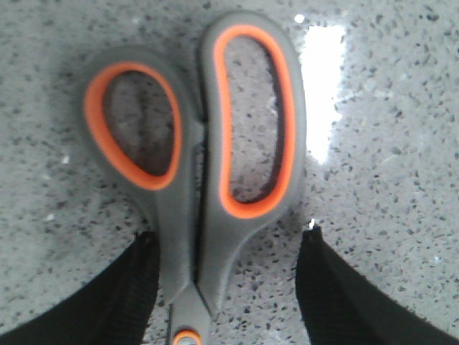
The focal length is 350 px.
am I lined up on the scissors at column 195, row 269 to within 42 mm
Answer yes or no.
yes
